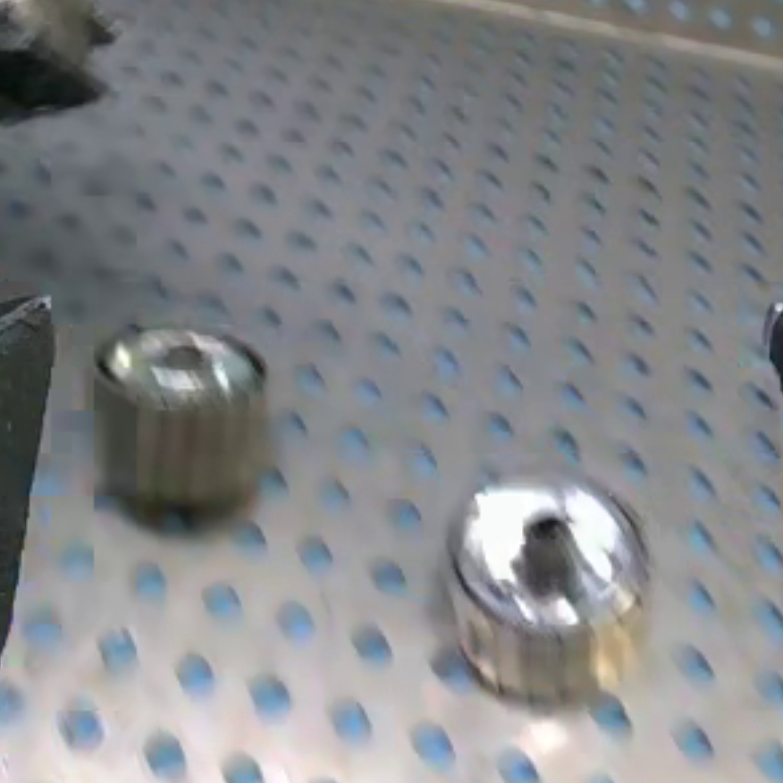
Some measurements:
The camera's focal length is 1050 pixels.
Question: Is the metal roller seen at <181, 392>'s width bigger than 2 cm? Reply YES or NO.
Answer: YES

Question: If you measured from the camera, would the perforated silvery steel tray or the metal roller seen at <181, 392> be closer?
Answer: The metal roller

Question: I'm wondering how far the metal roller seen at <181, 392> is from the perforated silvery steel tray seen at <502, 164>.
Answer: About 13.7 cm

